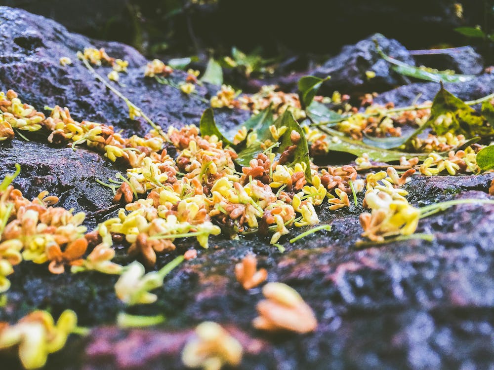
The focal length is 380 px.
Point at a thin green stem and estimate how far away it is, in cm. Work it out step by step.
Location: (120, 96)
Endpoints: (81, 59), (163, 133)
Span in the image = sqrt((163 - 81)^2 + (133 - 59)^2) = 110 px
Physical span ≈ 5.2 cm
Distance from the camera = focal length * physical span / span in the image = 380 * 5.2 / 110 = 18.0 cm
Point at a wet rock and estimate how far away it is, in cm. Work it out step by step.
Location: (363, 64)
Endpoints: (312, 74), (410, 55)
Span in the image = sqrt((410 - 312)^2 + (74 - 55)^2) = 100 px
Physical span ≈ 7.4 cm
Distance from the camera = focal length * physical span / span in the image = 380 * 7.4 / 100 = 28.1 cm
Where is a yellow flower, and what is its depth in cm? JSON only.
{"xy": [137, 285], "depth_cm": 7.8}
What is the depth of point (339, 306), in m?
0.076
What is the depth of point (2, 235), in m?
0.089
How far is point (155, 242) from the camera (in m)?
0.095
